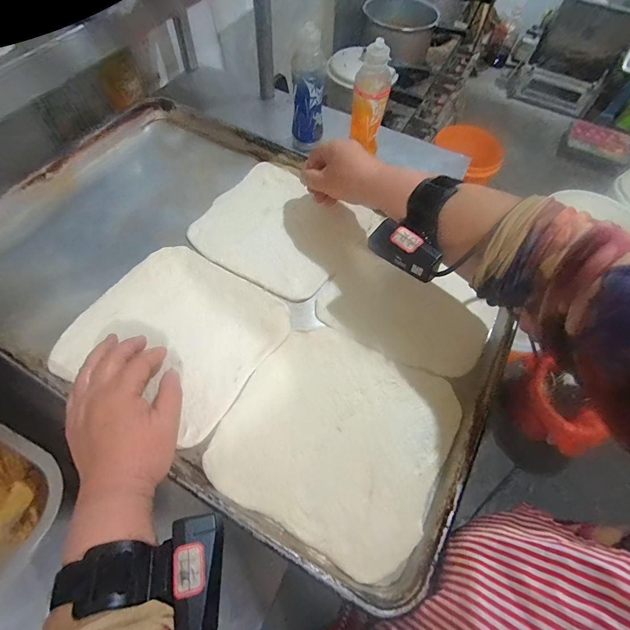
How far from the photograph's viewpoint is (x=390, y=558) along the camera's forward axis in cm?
28.4

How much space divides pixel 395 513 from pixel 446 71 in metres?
2.238

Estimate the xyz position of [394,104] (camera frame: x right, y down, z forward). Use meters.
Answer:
(0.350, -0.930, 1.534)

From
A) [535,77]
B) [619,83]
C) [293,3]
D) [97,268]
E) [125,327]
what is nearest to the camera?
[125,327]

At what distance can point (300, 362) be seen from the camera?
0.364 meters

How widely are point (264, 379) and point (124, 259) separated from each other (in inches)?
9.84

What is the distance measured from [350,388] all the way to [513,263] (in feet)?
0.606

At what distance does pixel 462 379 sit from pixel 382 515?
0.498ft

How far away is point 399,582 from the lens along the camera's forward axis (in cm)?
27.7

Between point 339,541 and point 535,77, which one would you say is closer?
point 339,541

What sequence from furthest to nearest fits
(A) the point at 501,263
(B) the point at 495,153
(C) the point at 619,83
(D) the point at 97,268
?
(C) the point at 619,83
(B) the point at 495,153
(D) the point at 97,268
(A) the point at 501,263

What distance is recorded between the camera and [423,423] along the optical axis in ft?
1.101

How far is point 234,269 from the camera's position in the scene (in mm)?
409

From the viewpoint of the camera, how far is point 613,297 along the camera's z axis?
0.227m

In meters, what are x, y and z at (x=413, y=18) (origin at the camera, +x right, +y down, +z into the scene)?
(0.432, -1.300, 1.519)

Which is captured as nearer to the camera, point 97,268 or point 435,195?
point 435,195

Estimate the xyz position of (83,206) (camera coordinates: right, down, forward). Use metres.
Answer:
(-0.305, -0.142, 0.458)

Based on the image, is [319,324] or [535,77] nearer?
[319,324]

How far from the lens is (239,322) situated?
38.0 centimetres

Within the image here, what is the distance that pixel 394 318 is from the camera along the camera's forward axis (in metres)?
0.384

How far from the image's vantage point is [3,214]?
1.403 feet

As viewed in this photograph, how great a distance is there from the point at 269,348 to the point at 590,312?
27.2 centimetres

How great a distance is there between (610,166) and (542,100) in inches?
23.76
